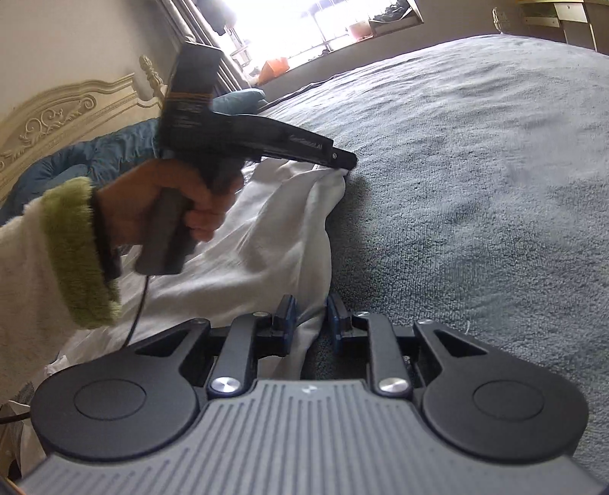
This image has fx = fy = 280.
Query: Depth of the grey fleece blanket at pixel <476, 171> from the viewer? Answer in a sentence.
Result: The camera is 0.187 meters from the grey fleece blanket at pixel <476, 171>.
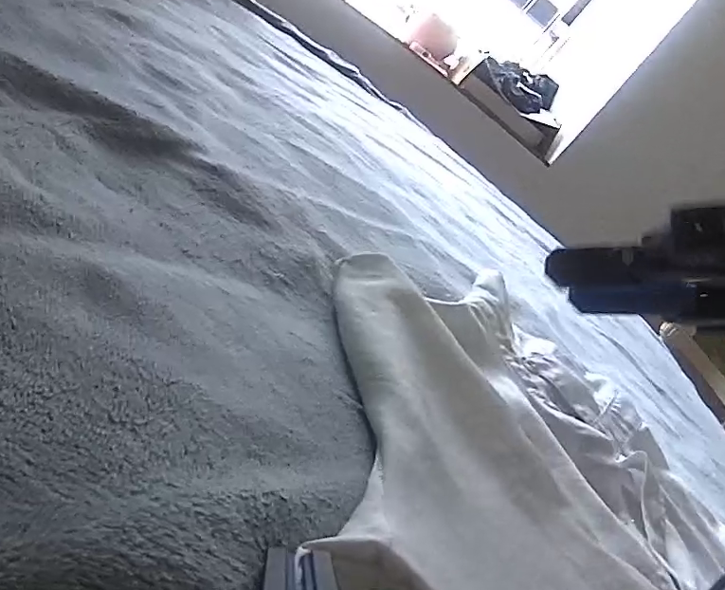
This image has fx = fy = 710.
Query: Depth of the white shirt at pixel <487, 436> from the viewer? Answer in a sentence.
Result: The camera is 0.272 meters from the white shirt at pixel <487, 436>.
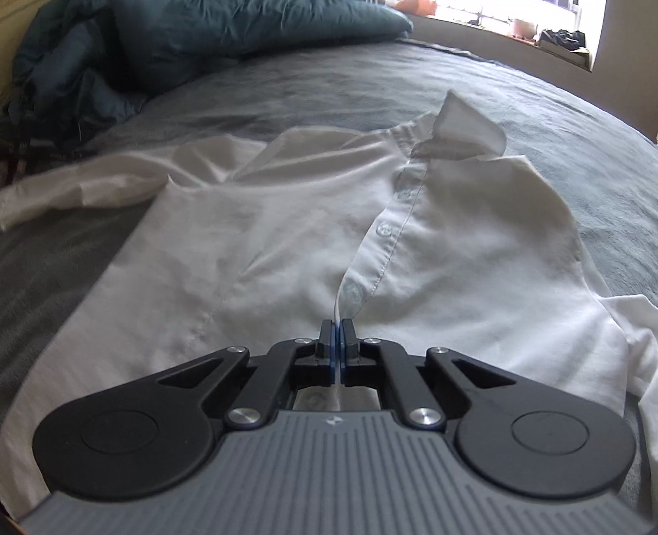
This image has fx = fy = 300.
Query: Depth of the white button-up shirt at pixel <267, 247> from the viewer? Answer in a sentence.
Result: The camera is 0.233 meters from the white button-up shirt at pixel <267, 247>.
